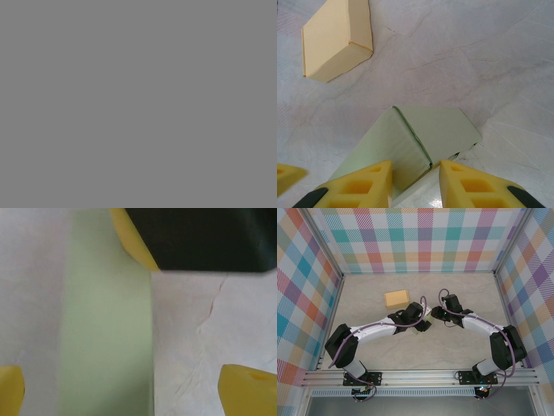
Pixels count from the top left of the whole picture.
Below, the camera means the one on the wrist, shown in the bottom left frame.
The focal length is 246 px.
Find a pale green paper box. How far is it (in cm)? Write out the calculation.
Position in the image: (103, 322)
Endpoints: (62, 321), (151, 321)
Size in the image = 151 - 62 = 89 px
Real size: about 3.9 cm
Depth = focal length * real size / size in the image = 246 * 3.9 / 89 = 10.8 cm
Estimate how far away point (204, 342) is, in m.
0.200
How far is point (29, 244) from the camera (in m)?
0.243
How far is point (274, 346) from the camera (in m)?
0.194
